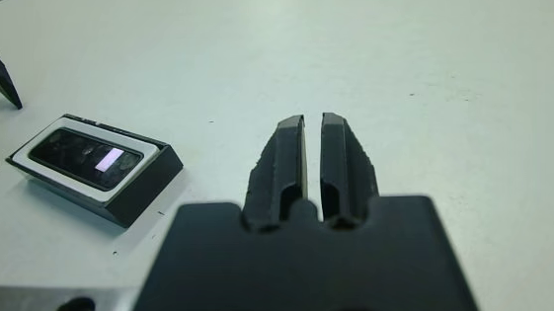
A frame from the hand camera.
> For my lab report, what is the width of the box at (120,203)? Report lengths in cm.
5.2 cm
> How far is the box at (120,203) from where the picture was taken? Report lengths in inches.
6.3 in
